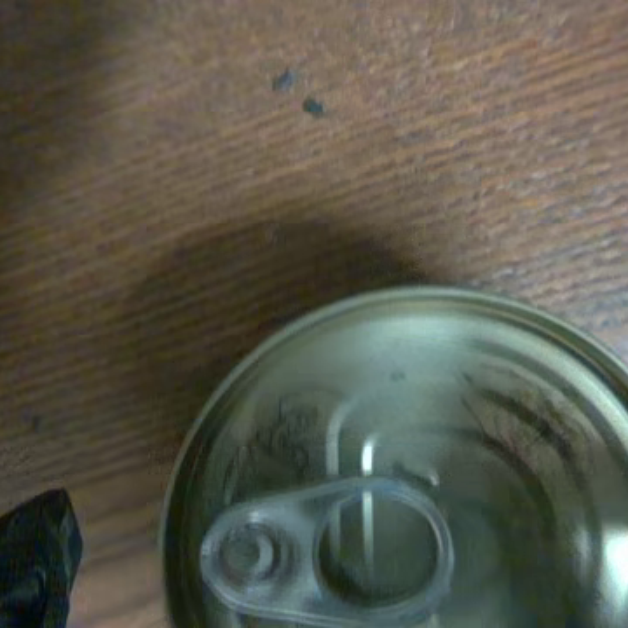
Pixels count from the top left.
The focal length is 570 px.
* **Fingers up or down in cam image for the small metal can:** up
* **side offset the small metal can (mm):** right: 10
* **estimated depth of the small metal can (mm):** 82
